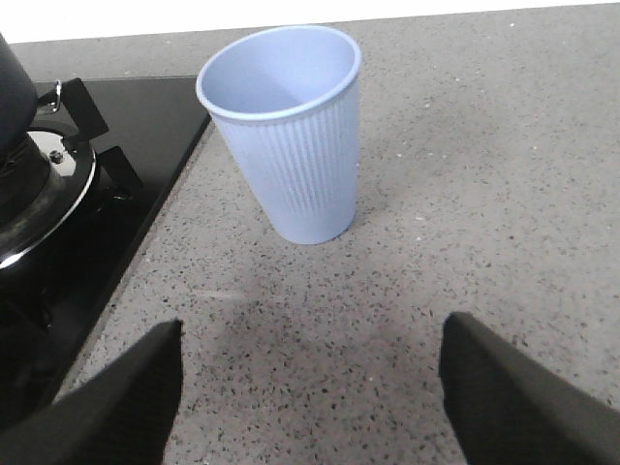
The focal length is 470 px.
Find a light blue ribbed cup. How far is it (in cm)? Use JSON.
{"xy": [286, 136], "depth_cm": 21.6}
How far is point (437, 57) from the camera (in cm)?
41.4
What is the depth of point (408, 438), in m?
0.21
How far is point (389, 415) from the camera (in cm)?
21.8
